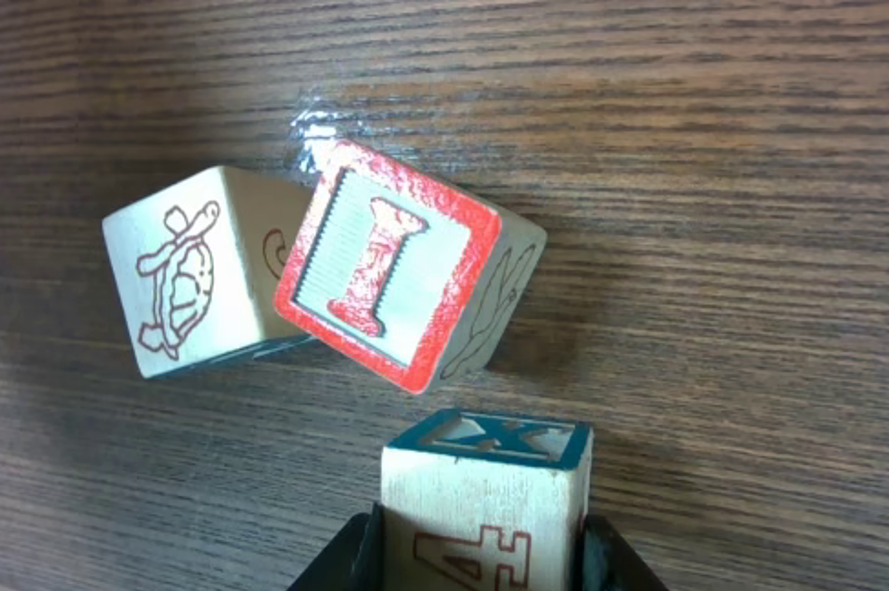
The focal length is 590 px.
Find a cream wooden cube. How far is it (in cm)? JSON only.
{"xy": [198, 238], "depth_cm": 9.9}
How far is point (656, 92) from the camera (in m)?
0.10
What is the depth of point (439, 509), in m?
0.09
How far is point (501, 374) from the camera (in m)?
0.12
